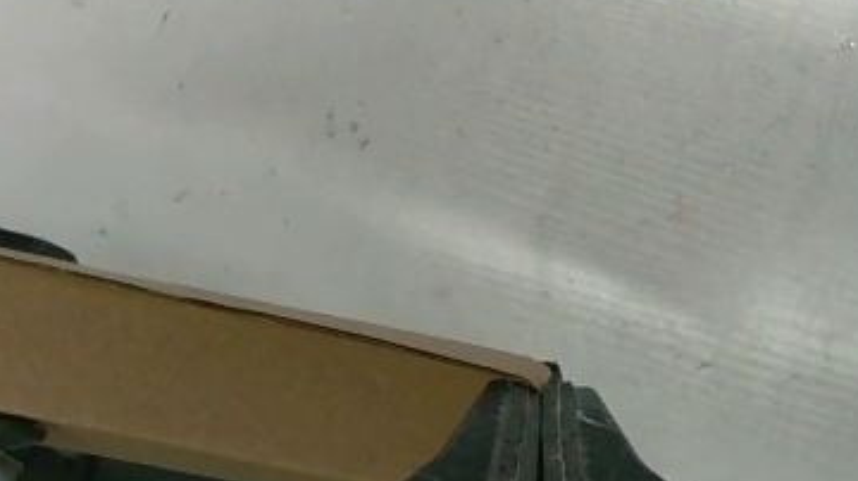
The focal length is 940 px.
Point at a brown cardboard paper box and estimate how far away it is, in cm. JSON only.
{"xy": [132, 370], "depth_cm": 15.1}
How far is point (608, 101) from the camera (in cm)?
33.2
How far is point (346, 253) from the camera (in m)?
0.38
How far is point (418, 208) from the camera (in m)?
0.37
